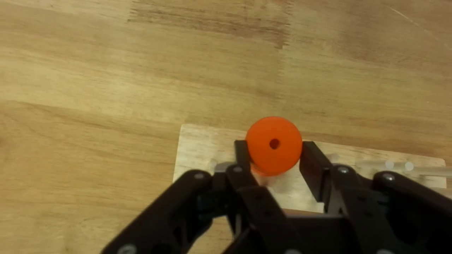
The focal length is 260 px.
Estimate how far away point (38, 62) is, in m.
0.20
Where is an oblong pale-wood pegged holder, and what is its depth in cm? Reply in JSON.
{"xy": [198, 148], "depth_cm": 20.3}
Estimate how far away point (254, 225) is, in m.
0.08
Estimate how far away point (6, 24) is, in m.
0.20
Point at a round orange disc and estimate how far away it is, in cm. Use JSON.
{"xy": [274, 158], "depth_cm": 16.0}
